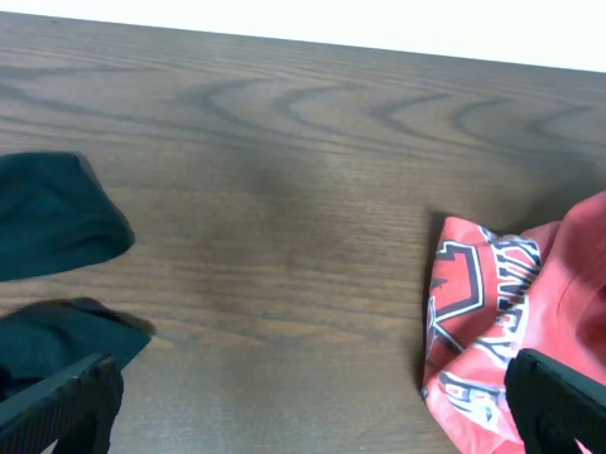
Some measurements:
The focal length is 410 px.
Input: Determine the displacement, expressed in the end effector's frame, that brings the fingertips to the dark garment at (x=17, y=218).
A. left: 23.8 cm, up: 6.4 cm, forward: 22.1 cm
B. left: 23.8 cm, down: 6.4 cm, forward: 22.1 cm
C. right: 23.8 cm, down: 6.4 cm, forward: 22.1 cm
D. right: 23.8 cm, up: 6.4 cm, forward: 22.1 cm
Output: B
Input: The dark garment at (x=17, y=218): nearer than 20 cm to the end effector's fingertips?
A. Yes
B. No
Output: B
